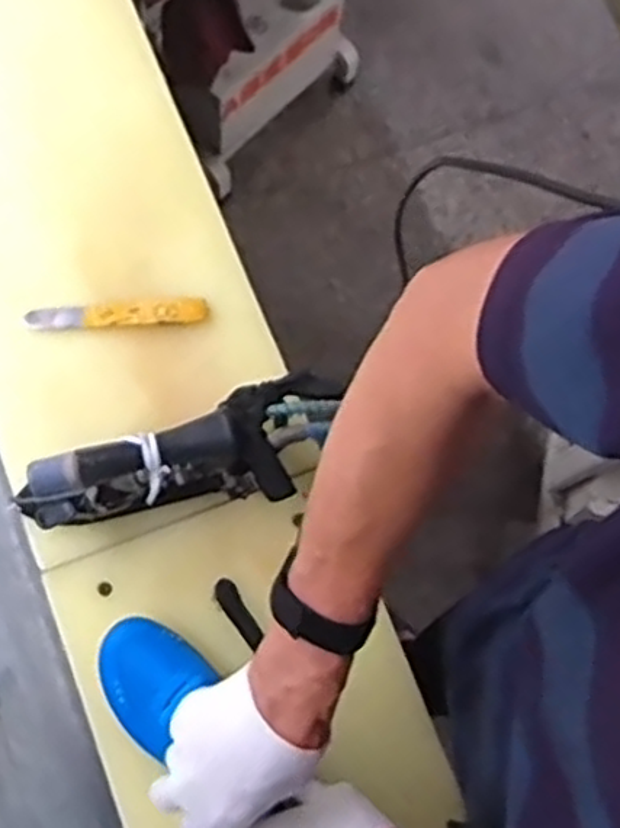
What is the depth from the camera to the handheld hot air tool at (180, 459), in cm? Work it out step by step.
Edges: (13, 503), (344, 393)
Real size across the view ≈ 28.8 cm
Apparent size = sqrt((344 - 13)^2 + (503 - 393)^2) = 349 px
Focal length ≈ 900 px
Distance = focal length * real size / apparent size = 900 * 28.8 / 349 = 74.3 cm
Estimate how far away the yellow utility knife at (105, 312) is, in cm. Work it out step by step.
Edges: (23, 319), (209, 308)
Real size across the view ≈ 17.0 cm
Apparent size = sqrt((209 - 23)^2 + (319 - 308)^2) = 186 px
Distance = focal length * real size / apparent size = 900 * 17.0 / 186 = 82.3 cm
